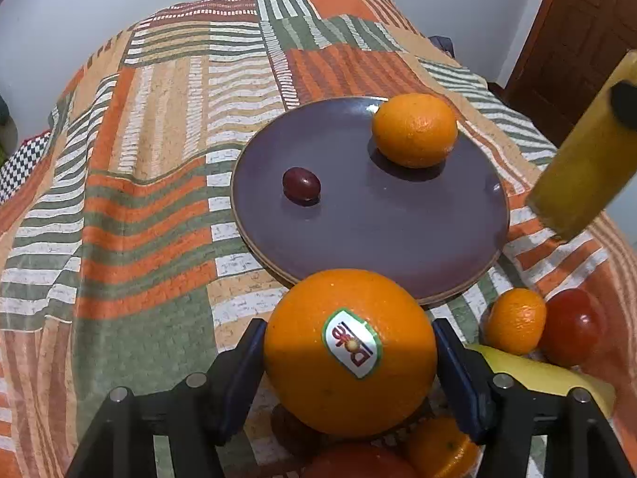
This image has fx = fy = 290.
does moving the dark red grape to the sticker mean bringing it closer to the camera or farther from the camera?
Closer
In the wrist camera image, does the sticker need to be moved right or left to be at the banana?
Right
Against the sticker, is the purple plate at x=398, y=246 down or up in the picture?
Up
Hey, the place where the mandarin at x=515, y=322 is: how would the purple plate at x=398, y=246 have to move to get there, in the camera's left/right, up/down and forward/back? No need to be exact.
54 mm to the right / 38 mm down / 50 mm back
